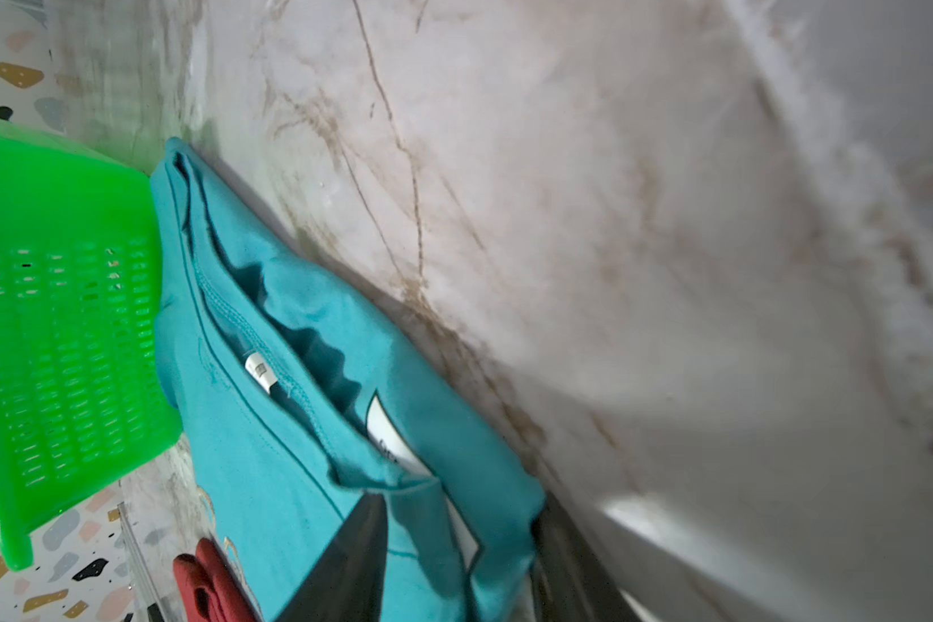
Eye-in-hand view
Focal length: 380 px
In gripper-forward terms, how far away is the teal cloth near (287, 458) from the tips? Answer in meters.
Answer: around 0.041 m
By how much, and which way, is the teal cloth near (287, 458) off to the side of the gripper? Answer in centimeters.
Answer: 6.7 cm to the left
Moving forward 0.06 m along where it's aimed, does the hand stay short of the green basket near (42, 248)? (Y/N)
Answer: Y
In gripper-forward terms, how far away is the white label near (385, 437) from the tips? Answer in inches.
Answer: around 0.6 in
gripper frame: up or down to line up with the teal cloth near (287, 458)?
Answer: down
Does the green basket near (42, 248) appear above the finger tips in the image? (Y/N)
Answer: Y
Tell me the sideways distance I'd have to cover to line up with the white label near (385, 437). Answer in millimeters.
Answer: 21 mm to the left
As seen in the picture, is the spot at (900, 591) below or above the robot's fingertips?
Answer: below
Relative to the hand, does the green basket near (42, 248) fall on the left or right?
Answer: left
